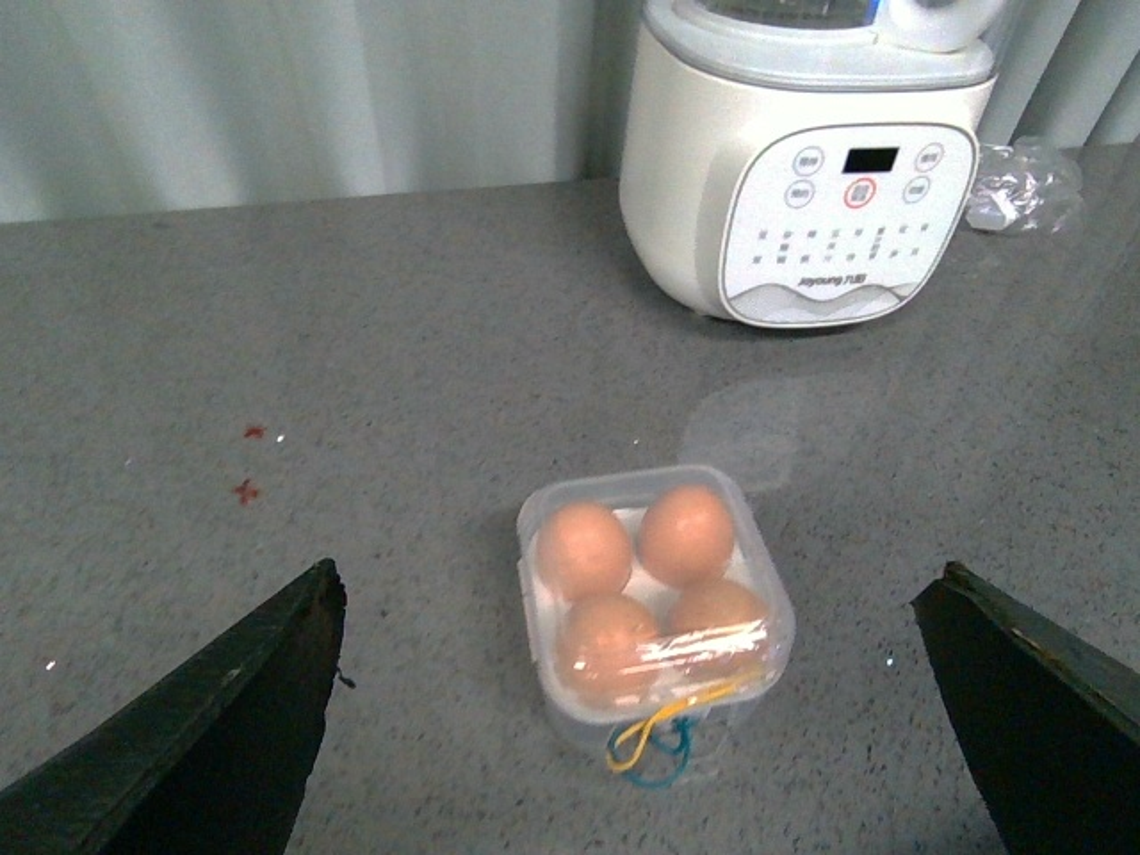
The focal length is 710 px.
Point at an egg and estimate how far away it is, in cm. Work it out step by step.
Position in the image: (686, 538)
Edges: (685, 485), (685, 585)
Size in pixels = 585 - 485 = 100 px
Physical size ≈ 4.3 cm
Distance from the camera = focal length * physical size / size in pixels = 710 * 4.3 / 100 = 30.5 cm
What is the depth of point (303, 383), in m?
0.448
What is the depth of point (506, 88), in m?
0.599
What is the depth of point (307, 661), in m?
0.086
